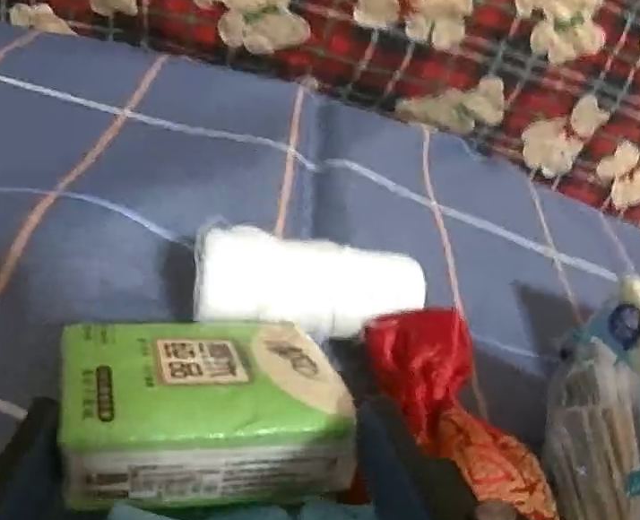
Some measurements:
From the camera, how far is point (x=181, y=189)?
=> That's 229 millimeters.
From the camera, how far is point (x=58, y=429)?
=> That's 99 millimeters.
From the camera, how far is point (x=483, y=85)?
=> That's 352 millimeters.
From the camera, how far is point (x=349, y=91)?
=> That's 356 millimeters.
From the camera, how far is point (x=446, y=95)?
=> That's 359 millimeters.
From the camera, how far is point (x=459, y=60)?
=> That's 339 millimeters.
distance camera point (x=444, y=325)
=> Estimated at 177 millimeters.
